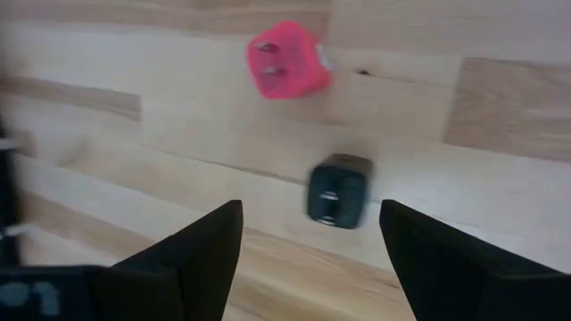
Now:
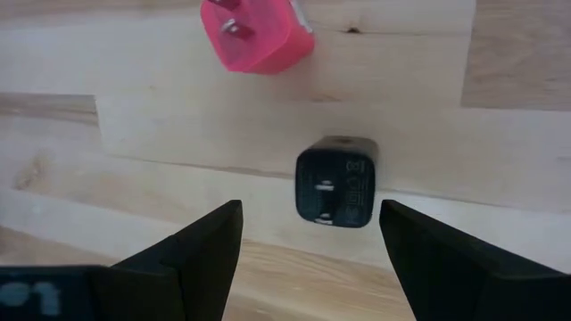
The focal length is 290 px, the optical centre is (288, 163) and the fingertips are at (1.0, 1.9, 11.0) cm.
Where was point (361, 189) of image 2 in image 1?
[357, 201]
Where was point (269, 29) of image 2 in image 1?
[300, 72]
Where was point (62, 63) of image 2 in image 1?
[114, 64]
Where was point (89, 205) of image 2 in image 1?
[123, 187]
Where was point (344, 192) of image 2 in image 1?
[345, 201]
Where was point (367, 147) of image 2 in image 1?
[364, 167]
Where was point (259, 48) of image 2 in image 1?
[289, 84]
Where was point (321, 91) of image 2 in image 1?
[333, 116]
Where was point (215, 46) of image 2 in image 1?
[255, 79]
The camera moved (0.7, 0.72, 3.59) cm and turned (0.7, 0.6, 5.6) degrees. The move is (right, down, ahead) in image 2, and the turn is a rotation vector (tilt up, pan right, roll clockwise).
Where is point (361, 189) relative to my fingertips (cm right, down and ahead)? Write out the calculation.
Match in image 1: (357, 201)
Lens distortion: small
Without the rotation = (357, 201) rotated by (-0.7, -0.6, -5.6) degrees = (357, 198)
Shift in y = 198 − 189 = 9 px, too small to triangulate
Depth by eye ≈ 11.1 cm
Right of the camera = (x − centre x) × depth / focal length = (361 − 288) × 11.1 / 290 = 2.8 cm
Down from the camera = (y − centre y) × depth / focal length = (189 − 163) × 11.1 / 290 = 1.0 cm
Offset = (right, down, depth) − fingertips = (2.8, 1.0, 11.1) − (1.0, 1.9, 11.0) = (1.8, -0.9, 0.1) cm
Between the fingers? yes
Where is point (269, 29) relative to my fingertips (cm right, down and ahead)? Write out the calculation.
Match in image 1: (300, 72)
Lens distortion: small
Without the rotation = (300, 72) rotated by (-0.7, -0.6, -5.6) degrees = (288, 75)
Shift in y = 75 − 29 = 46 px
Pixels from centre = 75 − 163 = -88 px
Depth = (focal length × move down − pixels from centre × move ahead) / shift = (290 × 0.72 − (-88) × 3.59) / 46 = (208.8 − (-315.92)) / 46 = 524.72 / 46 = 11.4 cm
Right of the camera = (x − centre x) × depth / focal length = (269 − 288) × 11.4 / 290 = -0.7 cm
Down from the camera = (y − centre y) × depth / focal length = (29 − 163) × 11.4 / 290 = -5.3 cm
Offset = (right, down, depth) − fingertips = (-0.7, -5.3, 11.4) − (1.0, 1.9, 11.0) = (-1.7, -7.2, 0.4) cm
Between the fingers? no
